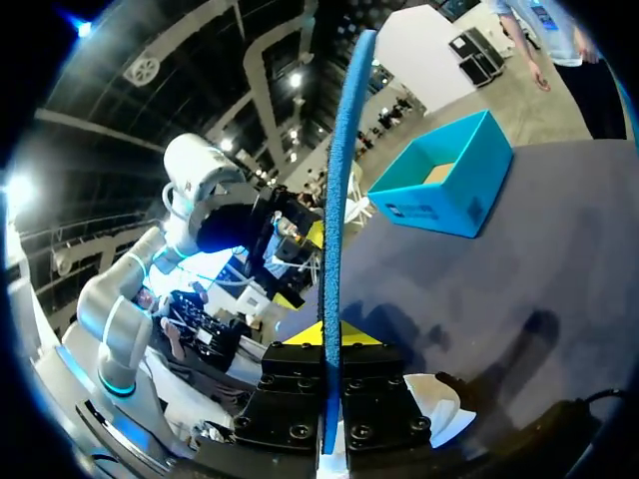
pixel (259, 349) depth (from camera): 144.0 cm.
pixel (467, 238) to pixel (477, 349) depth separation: 16.1 cm.
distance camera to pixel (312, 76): 599.9 cm.
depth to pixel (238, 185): 25.2 cm.
